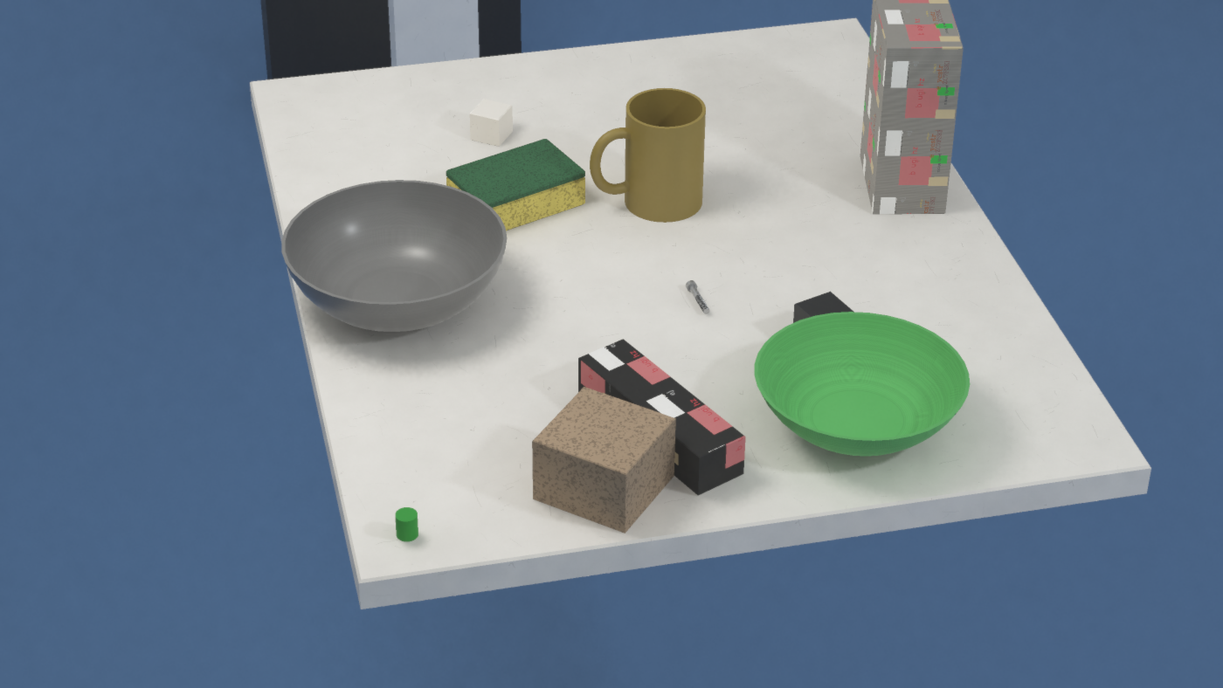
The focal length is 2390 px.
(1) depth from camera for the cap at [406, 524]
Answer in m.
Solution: ~1.80m.
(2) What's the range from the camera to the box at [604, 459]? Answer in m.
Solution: ~1.80m.
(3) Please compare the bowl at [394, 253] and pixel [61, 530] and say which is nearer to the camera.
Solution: The bowl at [394, 253].
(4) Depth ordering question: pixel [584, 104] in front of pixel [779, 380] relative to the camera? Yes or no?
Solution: No.
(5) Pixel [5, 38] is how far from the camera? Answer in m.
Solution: ~3.86m.
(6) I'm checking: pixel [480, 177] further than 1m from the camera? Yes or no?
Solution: Yes.
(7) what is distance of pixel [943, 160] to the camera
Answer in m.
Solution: ~2.15m.
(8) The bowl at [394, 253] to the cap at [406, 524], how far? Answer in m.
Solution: ~0.38m.
